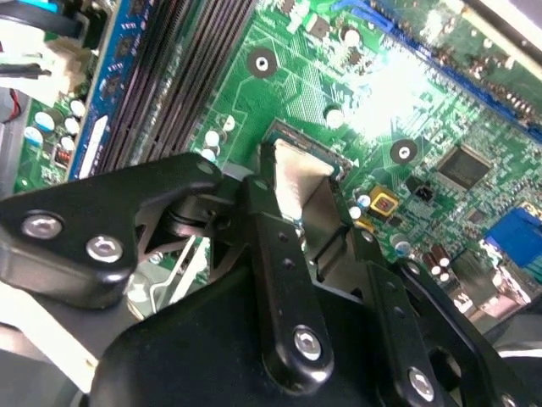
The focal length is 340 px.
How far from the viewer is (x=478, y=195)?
164mm

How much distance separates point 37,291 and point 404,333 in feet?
0.258

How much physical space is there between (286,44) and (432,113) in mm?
69

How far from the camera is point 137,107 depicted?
14.2cm

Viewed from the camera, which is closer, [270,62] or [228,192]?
[228,192]

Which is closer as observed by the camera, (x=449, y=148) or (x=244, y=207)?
(x=244, y=207)

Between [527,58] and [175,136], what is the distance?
0.410 ft

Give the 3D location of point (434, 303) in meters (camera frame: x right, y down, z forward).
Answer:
(0.052, 0.033, 0.106)

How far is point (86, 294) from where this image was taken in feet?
0.204

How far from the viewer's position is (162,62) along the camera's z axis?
0.438 ft

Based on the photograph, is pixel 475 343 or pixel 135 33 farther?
pixel 135 33

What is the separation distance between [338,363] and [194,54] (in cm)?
12.1

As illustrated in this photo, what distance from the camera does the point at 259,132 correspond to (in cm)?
15.1

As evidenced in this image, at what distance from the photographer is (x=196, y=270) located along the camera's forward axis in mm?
165

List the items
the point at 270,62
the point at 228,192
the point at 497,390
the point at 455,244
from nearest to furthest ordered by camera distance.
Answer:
the point at 497,390 < the point at 228,192 < the point at 270,62 < the point at 455,244

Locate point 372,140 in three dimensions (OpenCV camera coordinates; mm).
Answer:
(46, -27, 152)

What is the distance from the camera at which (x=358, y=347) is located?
0.253ft

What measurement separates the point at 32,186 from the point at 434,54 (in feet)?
0.628

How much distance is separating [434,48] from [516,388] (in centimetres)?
10.0

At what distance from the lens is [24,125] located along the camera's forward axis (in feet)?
0.523

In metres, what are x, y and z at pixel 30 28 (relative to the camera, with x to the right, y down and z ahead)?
(-0.083, -0.060, 0.115)

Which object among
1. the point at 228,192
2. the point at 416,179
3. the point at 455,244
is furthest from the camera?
the point at 455,244

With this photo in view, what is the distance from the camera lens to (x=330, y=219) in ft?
0.439
